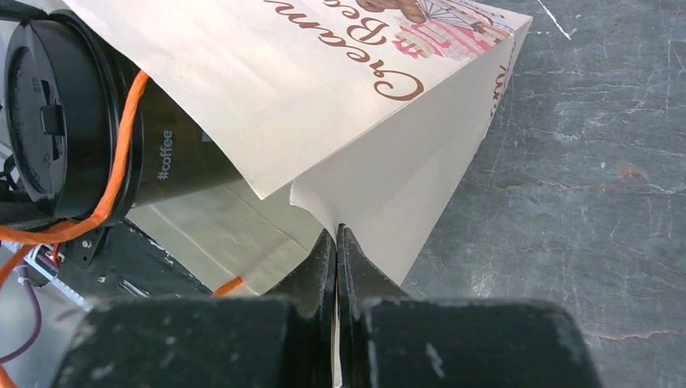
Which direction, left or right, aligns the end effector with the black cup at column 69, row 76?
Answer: left
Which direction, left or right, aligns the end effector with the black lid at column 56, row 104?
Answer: left
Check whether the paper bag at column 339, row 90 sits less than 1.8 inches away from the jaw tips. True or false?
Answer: false
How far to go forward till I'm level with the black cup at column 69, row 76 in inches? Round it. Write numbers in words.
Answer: one inch
